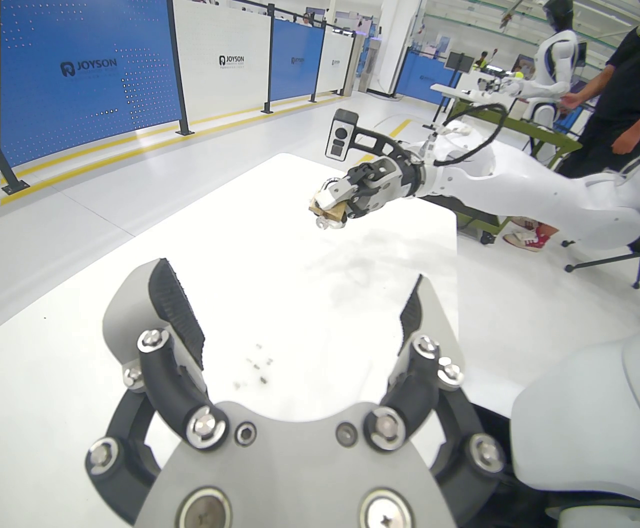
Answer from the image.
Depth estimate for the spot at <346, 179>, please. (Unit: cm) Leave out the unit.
29.1
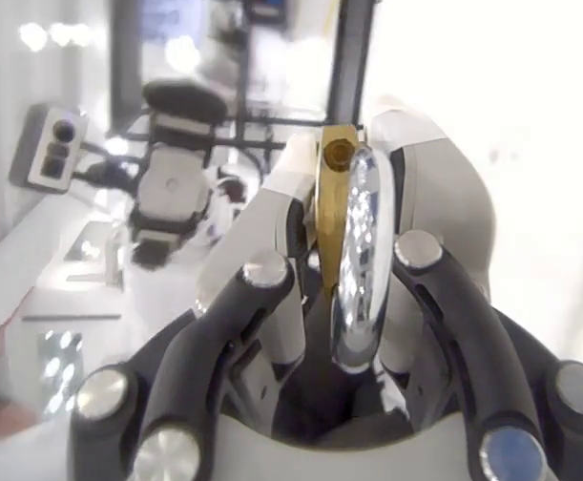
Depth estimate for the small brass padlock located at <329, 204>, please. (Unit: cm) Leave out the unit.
10.2
